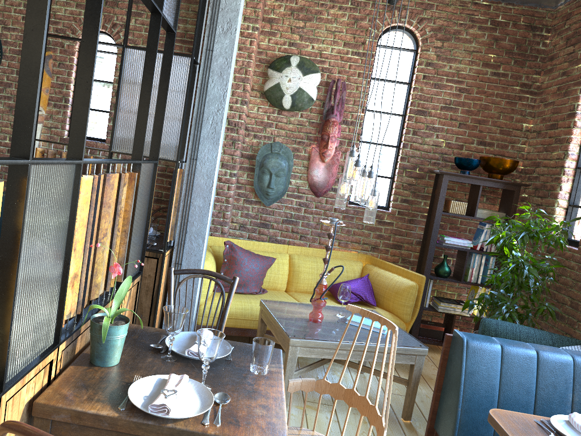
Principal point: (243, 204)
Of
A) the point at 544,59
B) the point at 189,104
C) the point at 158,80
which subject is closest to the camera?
the point at 158,80

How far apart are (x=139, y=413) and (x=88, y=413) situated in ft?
0.48

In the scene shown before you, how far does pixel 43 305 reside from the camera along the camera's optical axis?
4.87ft

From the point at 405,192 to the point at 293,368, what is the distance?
2.51m

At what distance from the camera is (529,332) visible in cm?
336

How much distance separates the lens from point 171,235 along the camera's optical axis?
346cm

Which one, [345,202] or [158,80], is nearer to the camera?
[158,80]

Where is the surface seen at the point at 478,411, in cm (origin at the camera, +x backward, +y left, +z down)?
(-235, -110, 97)

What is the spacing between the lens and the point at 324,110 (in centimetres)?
477

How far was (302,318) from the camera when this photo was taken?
3370mm

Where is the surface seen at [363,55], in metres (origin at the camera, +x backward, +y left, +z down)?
(-4.77, -1.14, -1.43)

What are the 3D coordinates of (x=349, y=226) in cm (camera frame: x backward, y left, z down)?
(-492, -105, 21)

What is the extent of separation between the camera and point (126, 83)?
125 inches

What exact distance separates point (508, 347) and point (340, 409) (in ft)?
4.10

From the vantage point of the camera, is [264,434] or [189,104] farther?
[189,104]

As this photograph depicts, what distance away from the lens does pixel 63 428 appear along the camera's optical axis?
1457 mm

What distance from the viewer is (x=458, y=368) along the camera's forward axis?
241cm

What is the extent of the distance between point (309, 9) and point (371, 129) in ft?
4.26

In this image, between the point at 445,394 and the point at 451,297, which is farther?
the point at 451,297

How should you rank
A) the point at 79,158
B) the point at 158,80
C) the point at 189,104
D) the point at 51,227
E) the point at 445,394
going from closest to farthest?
the point at 51,227, the point at 79,158, the point at 445,394, the point at 158,80, the point at 189,104

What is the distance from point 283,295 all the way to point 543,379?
229 cm

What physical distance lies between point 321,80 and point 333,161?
2.59ft

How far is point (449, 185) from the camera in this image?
15.9 feet
